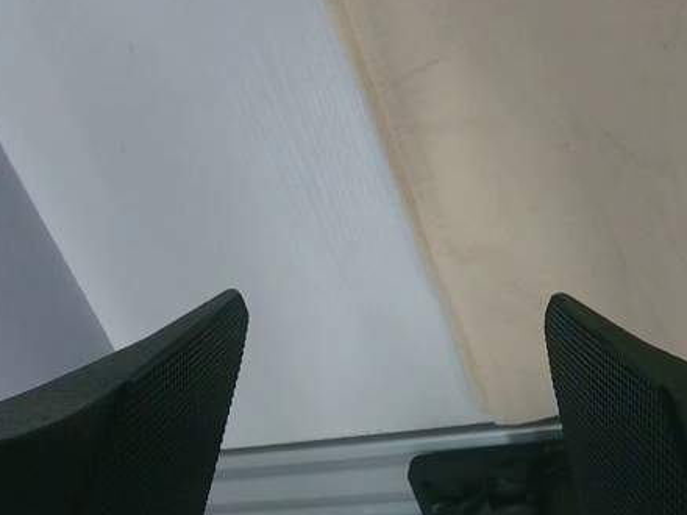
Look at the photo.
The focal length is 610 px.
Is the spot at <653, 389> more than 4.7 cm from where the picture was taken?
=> Yes
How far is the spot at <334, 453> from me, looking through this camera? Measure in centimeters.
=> Roughly 37.8 cm
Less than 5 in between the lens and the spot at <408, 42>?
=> No
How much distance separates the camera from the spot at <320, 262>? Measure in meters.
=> Roughly 0.317 m
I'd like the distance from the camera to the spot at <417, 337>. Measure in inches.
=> Roughly 12.7 in
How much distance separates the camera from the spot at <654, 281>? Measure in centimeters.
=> Roughly 27.1 cm
